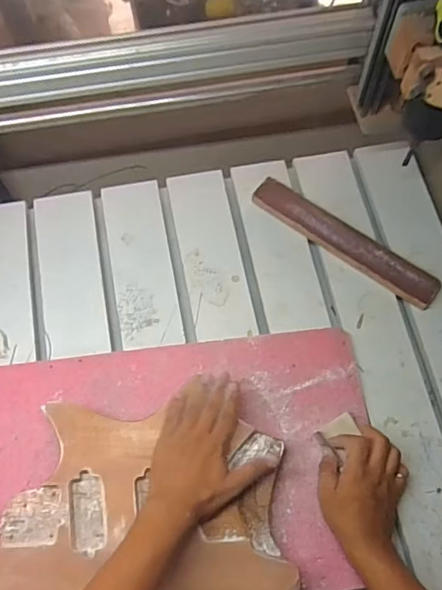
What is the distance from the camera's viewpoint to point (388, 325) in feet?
2.20

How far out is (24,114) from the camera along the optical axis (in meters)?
0.66

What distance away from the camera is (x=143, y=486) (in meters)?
0.53

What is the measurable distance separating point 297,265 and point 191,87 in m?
0.27

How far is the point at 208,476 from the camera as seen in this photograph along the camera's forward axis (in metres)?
0.50

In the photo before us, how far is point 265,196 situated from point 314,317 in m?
0.20

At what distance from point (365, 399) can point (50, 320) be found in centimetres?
45.4

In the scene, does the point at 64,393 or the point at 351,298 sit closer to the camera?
the point at 64,393

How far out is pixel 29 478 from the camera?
0.57m

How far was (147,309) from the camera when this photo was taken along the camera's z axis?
0.69 m

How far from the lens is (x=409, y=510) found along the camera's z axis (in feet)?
1.83

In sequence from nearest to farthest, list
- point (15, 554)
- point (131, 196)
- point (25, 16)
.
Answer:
point (15, 554) < point (131, 196) < point (25, 16)

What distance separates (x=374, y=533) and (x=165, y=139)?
2.562 feet

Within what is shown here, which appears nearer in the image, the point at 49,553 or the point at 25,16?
the point at 49,553

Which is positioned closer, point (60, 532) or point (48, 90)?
point (60, 532)

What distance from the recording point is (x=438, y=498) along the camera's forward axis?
0.56 meters

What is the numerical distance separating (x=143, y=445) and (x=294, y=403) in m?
0.20

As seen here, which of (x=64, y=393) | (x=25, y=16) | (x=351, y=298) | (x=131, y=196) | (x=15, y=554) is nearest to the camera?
(x=15, y=554)

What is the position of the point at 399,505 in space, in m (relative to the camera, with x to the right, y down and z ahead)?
(0.227, 0.266, 0.562)

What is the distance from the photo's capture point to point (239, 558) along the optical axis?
48.9 centimetres

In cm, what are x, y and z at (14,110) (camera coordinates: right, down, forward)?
(-25.3, -22.0, 63.8)

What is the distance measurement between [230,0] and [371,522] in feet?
2.96

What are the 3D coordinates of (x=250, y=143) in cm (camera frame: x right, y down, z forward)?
(5.6, -28.0, 96.9)
